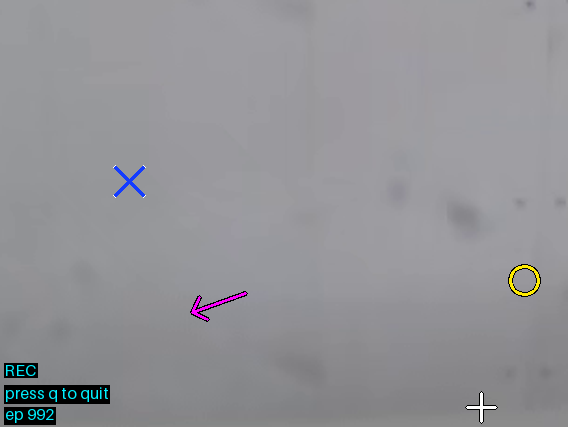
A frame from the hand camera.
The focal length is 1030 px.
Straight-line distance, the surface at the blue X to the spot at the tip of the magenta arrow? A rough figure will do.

About 123 mm apart.

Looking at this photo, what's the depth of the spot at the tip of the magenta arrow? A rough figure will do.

It's 828 mm away.

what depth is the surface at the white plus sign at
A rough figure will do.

The camera is 854 mm from the surface at the white plus sign.

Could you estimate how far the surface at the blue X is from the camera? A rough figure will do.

It's 781 mm away.

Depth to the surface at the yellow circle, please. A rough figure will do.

Maybe 801 mm.

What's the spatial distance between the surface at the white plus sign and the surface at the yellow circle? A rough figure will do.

Straight line: 127 mm.

